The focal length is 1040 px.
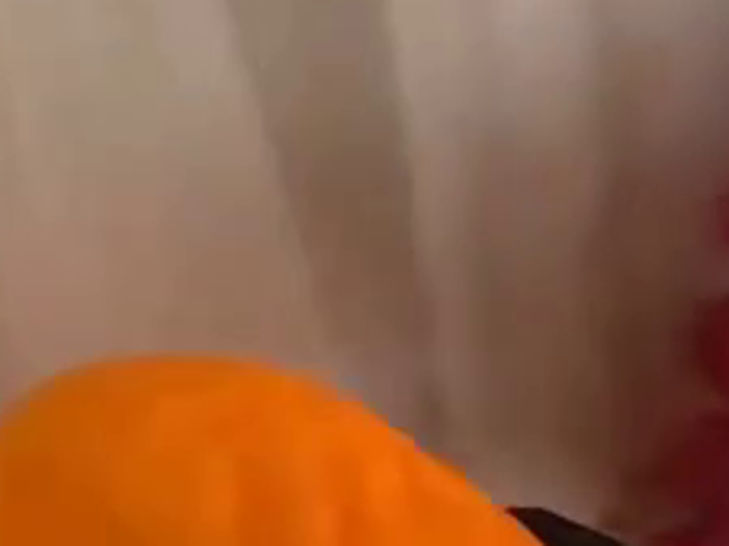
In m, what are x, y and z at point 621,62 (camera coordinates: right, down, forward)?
(0.030, -0.026, 0.145)

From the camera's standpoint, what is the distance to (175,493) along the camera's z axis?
0.070 metres

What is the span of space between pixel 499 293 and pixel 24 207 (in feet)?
0.212

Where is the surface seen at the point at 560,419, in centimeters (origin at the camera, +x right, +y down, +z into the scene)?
(2.6, 2.1, 15.8)

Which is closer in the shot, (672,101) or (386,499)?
(386,499)

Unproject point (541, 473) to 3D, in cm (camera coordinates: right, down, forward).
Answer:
(2.4, 2.9, 15.9)

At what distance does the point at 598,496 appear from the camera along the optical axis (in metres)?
0.163

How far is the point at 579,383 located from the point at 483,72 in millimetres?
47

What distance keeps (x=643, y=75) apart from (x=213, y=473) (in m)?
0.095

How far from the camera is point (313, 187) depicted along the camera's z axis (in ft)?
0.443

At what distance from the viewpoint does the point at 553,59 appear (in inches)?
5.59

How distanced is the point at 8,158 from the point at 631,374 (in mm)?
92

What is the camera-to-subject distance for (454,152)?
0.462 ft

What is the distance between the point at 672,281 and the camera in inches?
6.18

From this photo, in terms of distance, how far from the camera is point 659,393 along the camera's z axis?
0.532 feet

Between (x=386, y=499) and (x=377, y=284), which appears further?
(x=377, y=284)

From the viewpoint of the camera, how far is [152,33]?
0.404 feet

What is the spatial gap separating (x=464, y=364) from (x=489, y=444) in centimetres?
1.3

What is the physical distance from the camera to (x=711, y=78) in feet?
0.494

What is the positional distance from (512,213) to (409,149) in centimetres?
1.7
